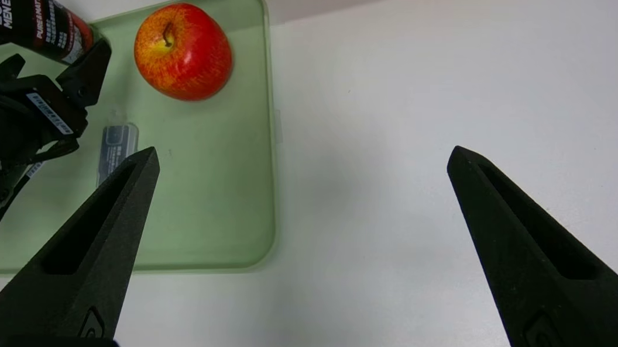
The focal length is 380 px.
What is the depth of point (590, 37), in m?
0.28
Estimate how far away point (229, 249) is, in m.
0.34
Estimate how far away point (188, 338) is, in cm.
33.5
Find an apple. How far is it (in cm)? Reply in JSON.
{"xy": [181, 46], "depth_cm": 30.0}
